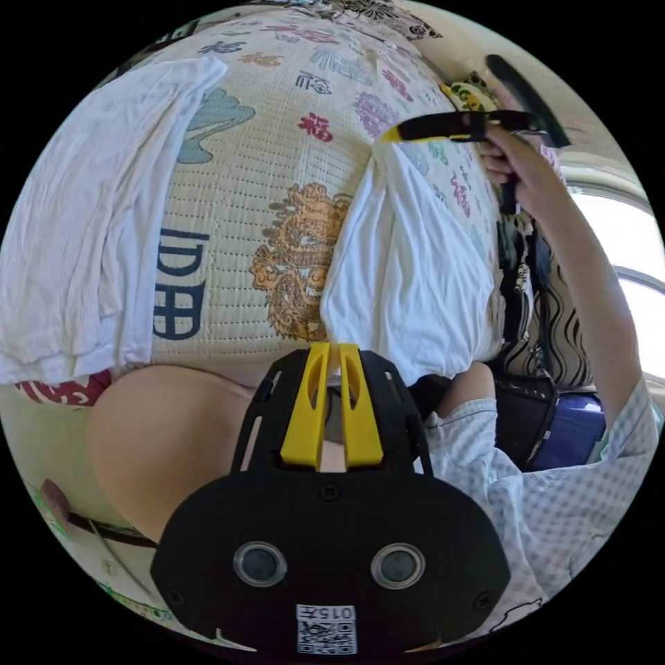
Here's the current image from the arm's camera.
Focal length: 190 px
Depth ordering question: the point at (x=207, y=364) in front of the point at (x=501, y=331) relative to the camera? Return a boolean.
true
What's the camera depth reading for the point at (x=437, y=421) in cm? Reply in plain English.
The point at (x=437, y=421) sits about 48.6 centimetres away.
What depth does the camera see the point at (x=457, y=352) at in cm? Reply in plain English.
It's roughly 45.0 centimetres from the lens.
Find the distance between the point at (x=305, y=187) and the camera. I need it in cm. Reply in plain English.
I'd say 17.8 centimetres.
